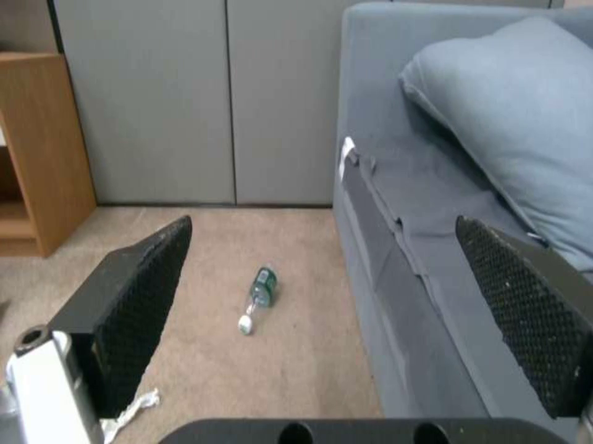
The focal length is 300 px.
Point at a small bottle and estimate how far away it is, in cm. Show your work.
Position in the image: (260, 296)
Edge pixels: (247, 296), (271, 305)
Size in the image = sqrt((271 - 247)**2 + (305 - 296)**2) = 26 px
Actual size ~ 6.6 cm
Depth = focal length * actual size / size in the image = 300 * 6.6 / 26 = 76.2 cm
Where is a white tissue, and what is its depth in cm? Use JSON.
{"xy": [149, 399], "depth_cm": 58.0}
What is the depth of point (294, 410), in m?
0.573
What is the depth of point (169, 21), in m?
1.014
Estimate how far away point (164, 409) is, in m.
0.568
